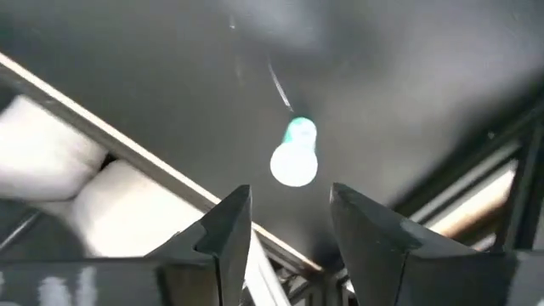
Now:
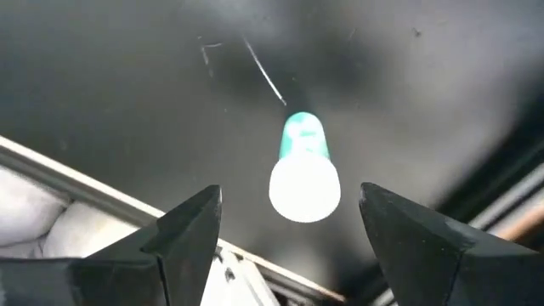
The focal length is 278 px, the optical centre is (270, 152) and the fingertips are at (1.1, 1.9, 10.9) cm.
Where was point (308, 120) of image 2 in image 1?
[305, 124]
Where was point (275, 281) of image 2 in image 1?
[271, 249]
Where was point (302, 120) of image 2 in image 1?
[301, 123]
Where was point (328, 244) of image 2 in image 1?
[312, 222]
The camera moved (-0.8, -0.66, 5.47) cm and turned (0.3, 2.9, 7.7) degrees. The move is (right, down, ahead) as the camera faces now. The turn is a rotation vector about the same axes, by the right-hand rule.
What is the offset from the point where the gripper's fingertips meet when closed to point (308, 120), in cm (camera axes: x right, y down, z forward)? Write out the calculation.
In image 1: (305, 124)
Lens distortion: small
Without the rotation = (305, 124) rotated by (-0.3, -2.9, -7.7) degrees = (287, 122)
Shift in x = 287 - 308 = -21 px
Pixels from centre = 287 - 270 = 17 px
Depth = (focal length × move right - pixels from centre × move ahead) / shift = (278 × (-0.8) - 17 × 5.47) / (-21) = (-222.4 - 92.99) / (-21) = -315.39 / (-21) = 15.0 cm
Right of the camera = (x - centre x) × depth / focal length = (308 - 270) × 15.0 / 278 = 2.1 cm
Down from the camera = (y - centre y) × depth / focal length = (120 - 152) × 15.0 / 278 = -1.7 cm
From the fingertips = (right, down, depth) - fingertips = (2.1, -1.7, 15.0) - (1.1, 1.9, 10.9) = (1.0, -3.6, 4.1) cm
Would the fingertips close on that exact spot? no
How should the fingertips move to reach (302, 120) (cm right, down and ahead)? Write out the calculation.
In image 1: (301, 123)
Lens distortion: small
Without the rotation = (301, 123) rotated by (-0.3, -2.9, -7.7) degrees = (283, 122)
Shift in x = 283 - 302 = -19 px
Pixels from centre = 283 - 270 = 13 px
Depth = (focal length × move right - pixels from centre × move ahead) / shift = (278 × (-0.8) - 13 × 5.47) / (-19) = (-222.4 - 71.11) / (-19) = -293.51 / (-19) = 15.4 cm
Right of the camera = (x - centre x) × depth / focal length = (302 - 270) × 15.4 / 278 = 1.8 cm
Down from the camera = (y - centre y) × depth / focal length = (120 - 152) × 15.4 / 278 = -1.8 cm
From the fingertips = (right, down, depth) - fingertips = (1.8, -1.8, 15.4) - (1.1, 1.9, 10.9) = (0.7, -3.7, 4.5) cm
Would the fingertips close on that exact spot? no
